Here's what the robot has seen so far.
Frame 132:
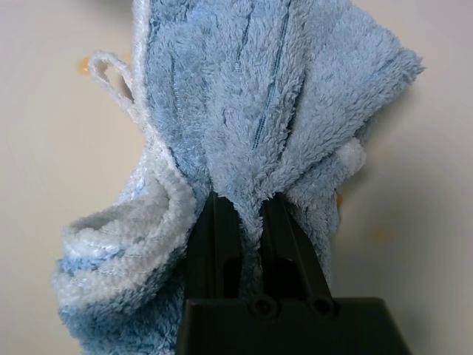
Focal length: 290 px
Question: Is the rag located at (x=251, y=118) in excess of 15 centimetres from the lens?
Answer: No.

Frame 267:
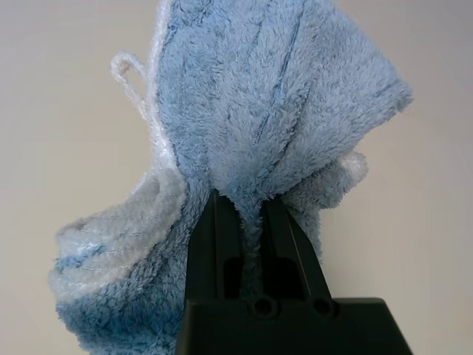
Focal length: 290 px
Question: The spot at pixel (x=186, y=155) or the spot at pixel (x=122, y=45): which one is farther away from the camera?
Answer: Of the spot at pixel (x=186, y=155) and the spot at pixel (x=122, y=45), the one with the larger depth is the spot at pixel (x=122, y=45).

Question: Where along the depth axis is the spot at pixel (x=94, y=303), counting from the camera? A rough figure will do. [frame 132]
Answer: The depth of the spot at pixel (x=94, y=303) is 9 centimetres.

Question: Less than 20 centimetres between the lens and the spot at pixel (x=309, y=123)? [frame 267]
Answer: Yes.

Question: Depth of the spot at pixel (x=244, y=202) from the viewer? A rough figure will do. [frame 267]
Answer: The camera's distance to the spot at pixel (x=244, y=202) comes out to 11 centimetres.

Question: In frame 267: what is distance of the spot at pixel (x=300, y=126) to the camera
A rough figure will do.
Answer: Relative to the camera, the spot at pixel (x=300, y=126) sits at a depth of 11 centimetres.

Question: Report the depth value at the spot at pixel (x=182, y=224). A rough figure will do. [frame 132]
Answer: The camera is separated from the spot at pixel (x=182, y=224) by 10 centimetres.

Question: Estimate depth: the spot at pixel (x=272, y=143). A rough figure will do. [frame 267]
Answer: As far as I can tell, the spot at pixel (x=272, y=143) is 11 centimetres from the camera.

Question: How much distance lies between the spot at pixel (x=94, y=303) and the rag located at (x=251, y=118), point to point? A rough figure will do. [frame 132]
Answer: In the real scene, the spot at pixel (x=94, y=303) and the rag located at (x=251, y=118) are separated by 8 centimetres, point to point.

